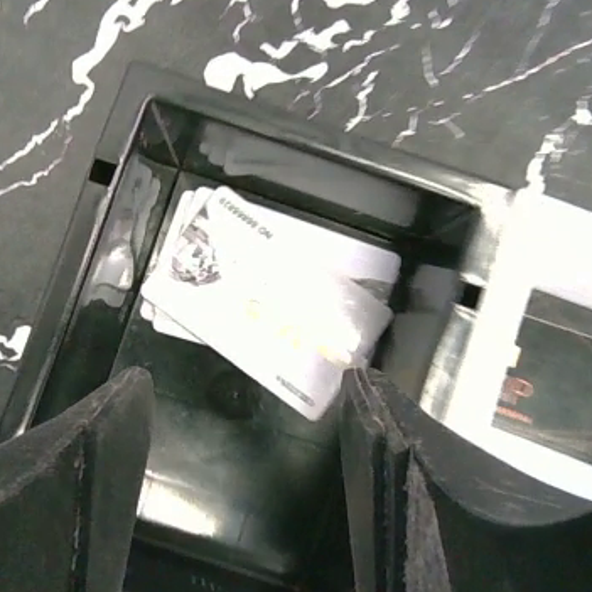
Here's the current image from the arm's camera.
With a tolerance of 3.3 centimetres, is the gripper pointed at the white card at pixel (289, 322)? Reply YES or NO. NO
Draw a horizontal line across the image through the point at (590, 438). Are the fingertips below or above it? The fingertips appear above the point at (590, 438) in the image.
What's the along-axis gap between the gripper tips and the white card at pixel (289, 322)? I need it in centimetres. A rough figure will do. Looks like 8 centimetres.
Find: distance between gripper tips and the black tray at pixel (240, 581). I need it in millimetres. Roughly 137 millimetres.
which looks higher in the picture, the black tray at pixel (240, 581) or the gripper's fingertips The gripper's fingertips are higher in the picture.
